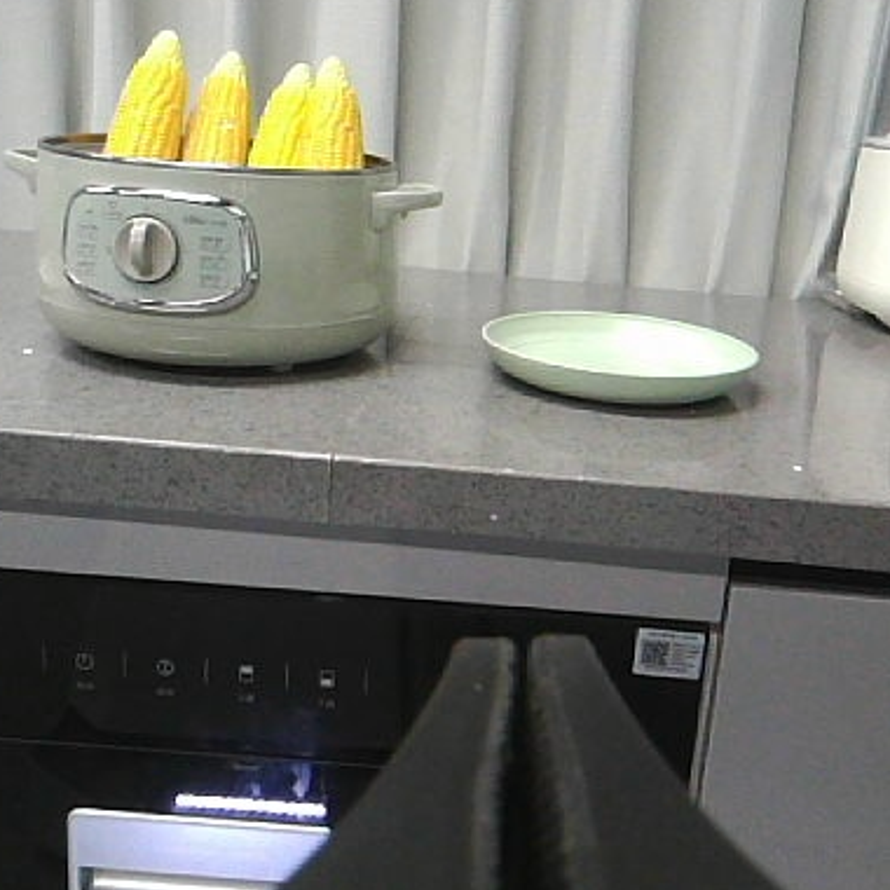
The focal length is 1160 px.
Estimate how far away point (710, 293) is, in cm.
123.6
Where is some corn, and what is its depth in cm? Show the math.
Pixel: (148, 113)
Edge pixels: (123, 90), (183, 98)
Apparent size = √((183 − 123)² + (98 − 90)²) = 61 px
Actual size ≈ 4.2 cm
Distance from the camera = focal length × actual size / apparent size = 1160 × 4.2 / 61 = 79.9 cm
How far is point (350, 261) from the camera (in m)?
0.763
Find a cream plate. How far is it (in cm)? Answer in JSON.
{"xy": [617, 354], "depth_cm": 88.1}
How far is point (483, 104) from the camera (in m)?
1.182
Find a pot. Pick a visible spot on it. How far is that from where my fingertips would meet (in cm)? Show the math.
Where the fingertips would meet: pixel (526, 723), depth ≈ 12.0 cm
Pot: pixel (169, 261), depth ≈ 70.3 cm
Ahead = object depth − fingertip depth = 70.3 − 12.0 = 58.3 cm
Right of the fingertips ≈ -21.5 cm
Down from the fingertips ≈ -13.5 cm
Distance = √(ahead² + right² + down²) = √(58.3² + (-21.5)² + (-13.5)²) = 63.6 cm
